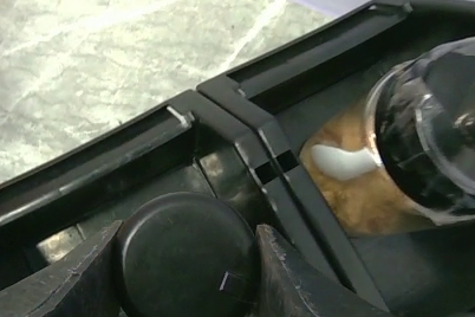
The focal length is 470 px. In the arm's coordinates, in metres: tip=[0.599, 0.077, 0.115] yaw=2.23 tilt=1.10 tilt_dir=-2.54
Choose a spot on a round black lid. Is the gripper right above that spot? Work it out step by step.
Round black lid: pixel (187, 275)
Where the gripper would land: (188, 234)
Offset right in the image ≈ -0.001 m
Offset up in the image ≈ -0.013 m
Image right, in the arm's axes = (cos(yaw), sin(yaw)) = (cos(2.23), sin(2.23)) = (-0.612, 0.790)
Image up, in the arm's axes = (-sin(yaw), cos(yaw)) = (-0.790, -0.612)
Move = offset right * image right + offset up * image up = -0.001 * (-0.612, 0.790) + (-0.013) * (-0.790, -0.612) = (0.011, 0.007) m
Goal = tip + move = (0.599, 0.077) + (0.011, 0.007) = (0.610, 0.084) m
Distance to move = sqrt(0.011^2 + 0.007^2) = 0.013 m
Lined up (within 0.02 m)? 0.013 < 0.02, so yes
